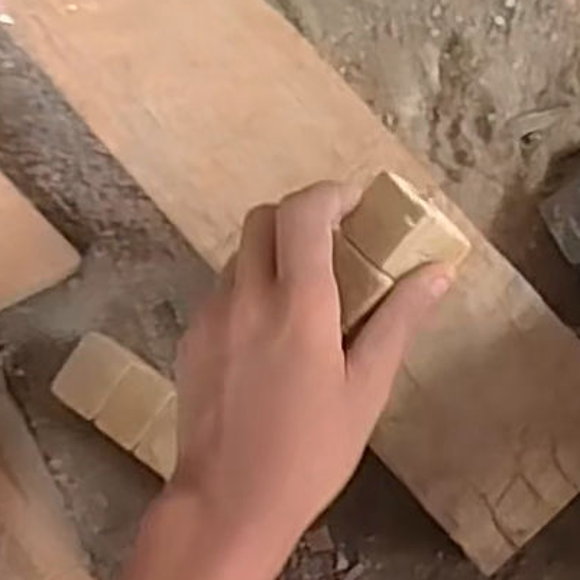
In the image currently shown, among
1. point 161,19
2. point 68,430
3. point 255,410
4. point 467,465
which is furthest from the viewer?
point 68,430

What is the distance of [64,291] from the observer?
58.4 centimetres

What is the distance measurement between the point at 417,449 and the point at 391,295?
126mm

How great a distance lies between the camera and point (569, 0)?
56.2cm

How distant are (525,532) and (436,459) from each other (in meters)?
0.06

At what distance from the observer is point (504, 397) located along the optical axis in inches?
18.38

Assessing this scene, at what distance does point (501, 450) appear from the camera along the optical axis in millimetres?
464

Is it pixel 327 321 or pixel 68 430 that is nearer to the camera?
pixel 327 321

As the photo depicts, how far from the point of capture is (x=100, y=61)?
0.53 m

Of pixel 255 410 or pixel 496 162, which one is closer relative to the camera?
pixel 255 410

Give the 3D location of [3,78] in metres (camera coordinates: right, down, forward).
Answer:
(-0.163, -0.120, 0.601)

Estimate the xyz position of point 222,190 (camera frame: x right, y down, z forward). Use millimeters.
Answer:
(-34, -50, 512)

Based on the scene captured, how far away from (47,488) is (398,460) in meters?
0.21

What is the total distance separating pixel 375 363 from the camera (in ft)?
1.20

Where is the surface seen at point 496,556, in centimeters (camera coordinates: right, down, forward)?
(10.1, 13.1, 45.8)

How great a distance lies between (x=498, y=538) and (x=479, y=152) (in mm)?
224

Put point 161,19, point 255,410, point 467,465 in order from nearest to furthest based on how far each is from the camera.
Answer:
point 255,410, point 467,465, point 161,19

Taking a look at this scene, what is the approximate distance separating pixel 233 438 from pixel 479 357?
166 mm

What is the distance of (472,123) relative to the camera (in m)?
0.56

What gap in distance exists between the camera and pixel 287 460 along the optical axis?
13.73 inches

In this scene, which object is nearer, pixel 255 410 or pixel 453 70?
pixel 255 410

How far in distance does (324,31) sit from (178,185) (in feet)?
0.46

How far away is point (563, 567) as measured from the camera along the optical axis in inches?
19.90
